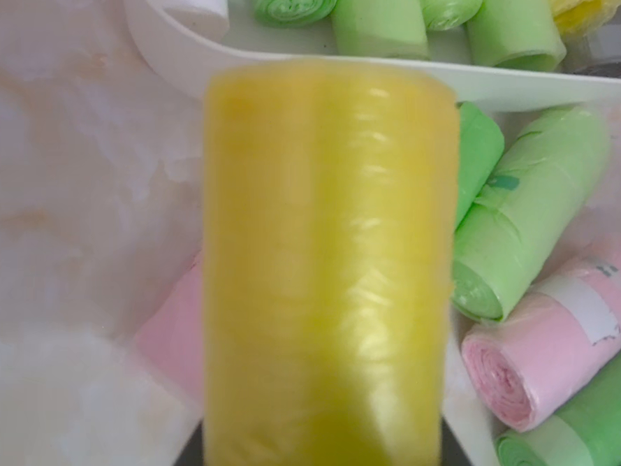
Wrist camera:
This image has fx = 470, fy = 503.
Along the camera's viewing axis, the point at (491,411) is 0.286 metres out.
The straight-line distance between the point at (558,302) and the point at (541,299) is 0.009 metres.
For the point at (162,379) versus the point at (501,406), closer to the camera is the point at (162,379).
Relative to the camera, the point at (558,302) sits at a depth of 0.257 metres.
